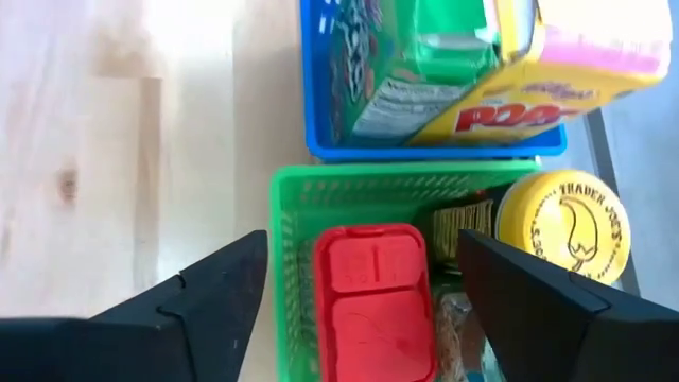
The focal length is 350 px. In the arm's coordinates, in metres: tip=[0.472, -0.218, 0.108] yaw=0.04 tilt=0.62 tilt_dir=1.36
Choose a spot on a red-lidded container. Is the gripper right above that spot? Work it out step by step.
Red-lidded container: at (373, 298)
Where the gripper would land: (351, 253)
Error right in the image ≈ 0.008 m
Error up in the image ≈ -0.017 m
Image right, in the arm's axes = (cos(yaw), sin(yaw)) = (cos(0.04), sin(0.04)) = (0.999, 0.040)
Image up, in the arm's axes = (-sin(yaw), cos(yaw)) = (-0.040, 0.999)
Move = error right × image right + error up × image up = 0.008 × (0.999, 0.040) + (-0.017) × (-0.040, 0.999) = (0.009, -0.017) m
New position = tip + move = (0.472, -0.218) + (0.009, -0.017) = (0.481, -0.235) m
Length of the move = √(0.009² + (-0.017)²) = 0.019 m
Lined up (within 0.02 m)? 0.019 < 0.02, so yes
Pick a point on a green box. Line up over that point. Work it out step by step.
Green box: at (414, 56)
Where the gripper would land: (351, 253)
Error right in the image ≈ 0.013 m
Error up in the image ≈ 0.063 m
Image right, in the arm's axes = (cos(yaw), sin(yaw)) = (cos(0.04), sin(0.04)) = (0.999, 0.040)
Image up, in the arm's axes = (-sin(yaw), cos(yaw)) = (-0.040, 0.999)
Move = error right × image right + error up × image up = 0.013 × (0.999, 0.040) + 0.063 × (-0.040, 0.999) = (0.010, 0.063) m
New position = tip + move = (0.472, -0.218) + (0.010, 0.063) = (0.482, -0.155) m
Length of the move = √(0.010² + 0.063²) = 0.064 m
Already lined up (within 0.02 m)? 0.064 ≥ 0.02, so no
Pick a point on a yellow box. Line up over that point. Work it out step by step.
Yellow box: at (590, 56)
Where the gripper would land: (351, 253)
Error right in the image ≈ 0.081 m
Error up in the image ≈ 0.070 m
Image right, in the arm's axes = (cos(yaw), sin(yaw)) = (cos(0.04), sin(0.04)) = (0.999, 0.040)
Image up, in the arm's axes = (-sin(yaw), cos(yaw)) = (-0.040, 0.999)
Move = error right × image right + error up × image up = 0.081 × (0.999, 0.040) + 0.070 × (-0.040, 0.999) = (0.078, 0.073) m
New position = tip + move = (0.472, -0.218) + (0.078, 0.073) = (0.550, -0.145) m
Length of the move = √(0.078² + 0.073²) = 0.107 m
Already lined up (within 0.02 m)? 0.107 ≥ 0.02, so no
